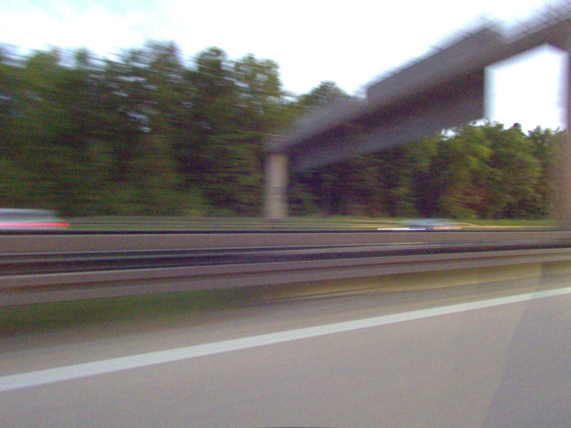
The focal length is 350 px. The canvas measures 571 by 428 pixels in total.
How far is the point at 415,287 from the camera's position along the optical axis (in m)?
7.02

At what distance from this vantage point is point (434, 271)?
735cm

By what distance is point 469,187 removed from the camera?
5884 cm

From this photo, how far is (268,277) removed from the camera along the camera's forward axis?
5185 millimetres

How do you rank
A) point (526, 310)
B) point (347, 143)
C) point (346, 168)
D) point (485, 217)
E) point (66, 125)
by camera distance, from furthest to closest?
1. point (485, 217)
2. point (346, 168)
3. point (66, 125)
4. point (347, 143)
5. point (526, 310)

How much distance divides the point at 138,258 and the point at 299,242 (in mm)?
2891

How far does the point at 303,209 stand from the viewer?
50032mm

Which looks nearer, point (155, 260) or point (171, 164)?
point (155, 260)

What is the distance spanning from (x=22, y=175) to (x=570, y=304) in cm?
3857

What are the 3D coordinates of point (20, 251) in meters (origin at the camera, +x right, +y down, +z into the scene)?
(-2.95, 0.40, 4.01)

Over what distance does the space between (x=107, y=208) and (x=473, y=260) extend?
1393 inches

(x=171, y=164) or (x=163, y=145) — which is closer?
(x=163, y=145)

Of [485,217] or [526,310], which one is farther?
[485,217]

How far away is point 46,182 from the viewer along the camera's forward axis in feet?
109

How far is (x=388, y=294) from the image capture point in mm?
6502

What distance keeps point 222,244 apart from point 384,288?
3.44 m

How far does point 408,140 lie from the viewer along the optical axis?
61.4 ft

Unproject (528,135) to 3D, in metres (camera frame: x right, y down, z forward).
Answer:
(51.63, -16.04, 73.03)

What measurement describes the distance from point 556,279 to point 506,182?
63.2m

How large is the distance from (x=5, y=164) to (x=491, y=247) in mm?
37991

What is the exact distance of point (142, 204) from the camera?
35218 millimetres

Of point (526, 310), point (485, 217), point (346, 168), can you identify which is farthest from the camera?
point (485, 217)

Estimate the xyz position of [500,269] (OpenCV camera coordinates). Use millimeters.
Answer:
(5261, 1289, 8393)
